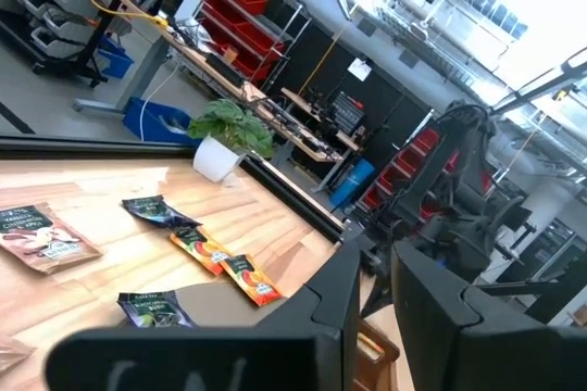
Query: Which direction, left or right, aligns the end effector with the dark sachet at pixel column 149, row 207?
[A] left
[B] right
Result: A
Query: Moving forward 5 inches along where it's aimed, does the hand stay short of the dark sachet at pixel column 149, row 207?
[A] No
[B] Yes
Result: B
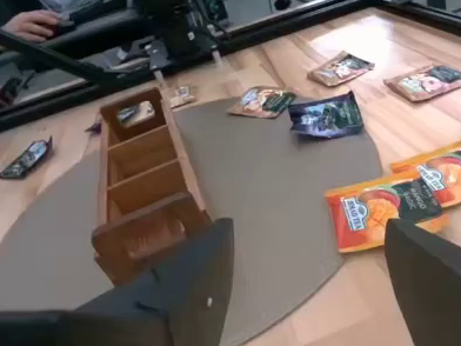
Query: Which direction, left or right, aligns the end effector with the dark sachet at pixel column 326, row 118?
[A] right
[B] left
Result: A
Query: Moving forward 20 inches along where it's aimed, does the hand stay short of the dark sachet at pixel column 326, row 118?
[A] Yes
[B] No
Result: B
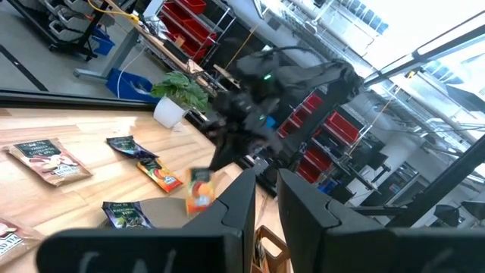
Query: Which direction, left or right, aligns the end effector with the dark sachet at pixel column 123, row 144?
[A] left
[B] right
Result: A
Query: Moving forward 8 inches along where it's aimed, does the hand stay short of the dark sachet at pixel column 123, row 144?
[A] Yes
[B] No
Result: A
